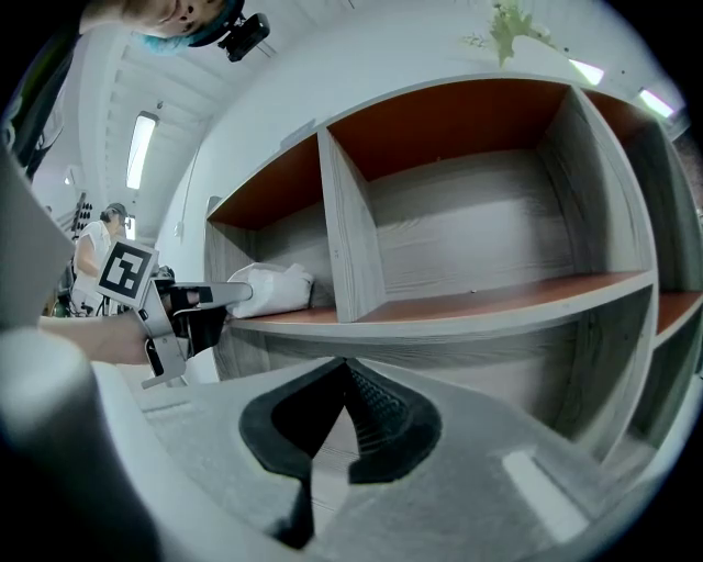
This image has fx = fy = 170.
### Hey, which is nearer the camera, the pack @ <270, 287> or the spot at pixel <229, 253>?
The pack @ <270, 287>

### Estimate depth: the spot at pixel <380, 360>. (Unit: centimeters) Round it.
25 centimeters

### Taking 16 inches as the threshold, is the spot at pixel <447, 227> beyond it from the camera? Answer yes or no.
No

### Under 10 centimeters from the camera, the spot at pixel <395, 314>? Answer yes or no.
No

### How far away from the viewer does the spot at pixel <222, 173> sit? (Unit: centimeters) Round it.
52 centimeters

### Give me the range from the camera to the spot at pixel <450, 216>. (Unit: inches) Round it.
8 inches

